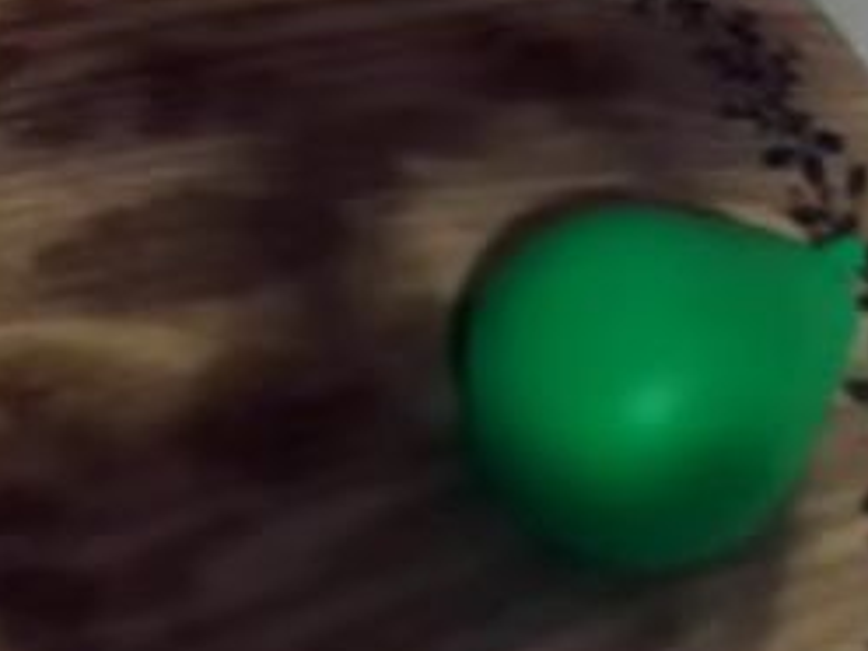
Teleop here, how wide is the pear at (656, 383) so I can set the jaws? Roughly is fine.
approximately 7 centimeters
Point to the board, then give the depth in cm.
(134, 530), 27 centimeters
